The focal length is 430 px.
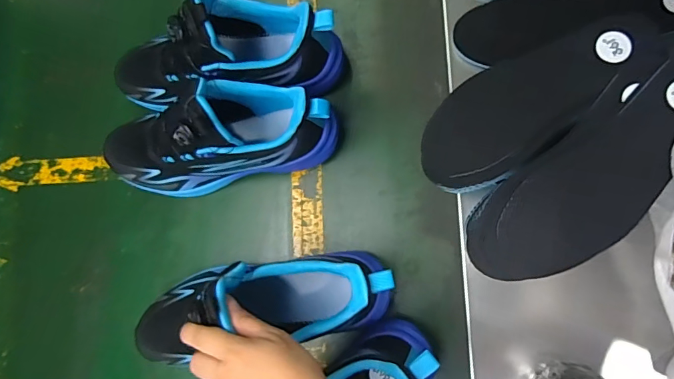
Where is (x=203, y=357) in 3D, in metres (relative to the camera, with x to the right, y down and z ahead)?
(-0.102, 0.129, 0.339)

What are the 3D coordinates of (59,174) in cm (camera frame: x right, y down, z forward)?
(-38.0, -2.1, 60.3)

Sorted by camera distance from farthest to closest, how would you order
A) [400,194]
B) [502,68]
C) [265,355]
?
[400,194] > [502,68] > [265,355]

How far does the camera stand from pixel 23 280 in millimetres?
602

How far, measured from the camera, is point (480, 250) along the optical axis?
1.157 ft

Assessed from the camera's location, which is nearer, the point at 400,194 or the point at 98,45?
the point at 400,194

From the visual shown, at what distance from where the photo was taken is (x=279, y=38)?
1.728 ft

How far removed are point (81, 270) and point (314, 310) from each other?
0.336m

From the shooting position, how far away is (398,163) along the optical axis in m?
0.505

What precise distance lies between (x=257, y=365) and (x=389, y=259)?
0.220 metres

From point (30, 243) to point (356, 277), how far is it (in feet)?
1.622

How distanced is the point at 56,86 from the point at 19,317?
1.050ft

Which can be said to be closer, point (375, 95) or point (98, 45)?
point (375, 95)

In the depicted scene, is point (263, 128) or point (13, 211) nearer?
point (263, 128)

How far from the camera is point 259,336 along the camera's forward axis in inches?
13.22

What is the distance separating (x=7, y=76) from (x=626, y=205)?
809mm

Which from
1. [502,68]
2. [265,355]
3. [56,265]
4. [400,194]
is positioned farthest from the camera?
[56,265]

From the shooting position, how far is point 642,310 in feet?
1.452

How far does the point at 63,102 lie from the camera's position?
2.010 ft

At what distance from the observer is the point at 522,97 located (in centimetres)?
36.4

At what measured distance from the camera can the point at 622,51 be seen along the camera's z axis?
34.9 cm

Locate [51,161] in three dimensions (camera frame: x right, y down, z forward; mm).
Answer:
(-394, -40, 607)

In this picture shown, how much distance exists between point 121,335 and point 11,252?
8.31 inches
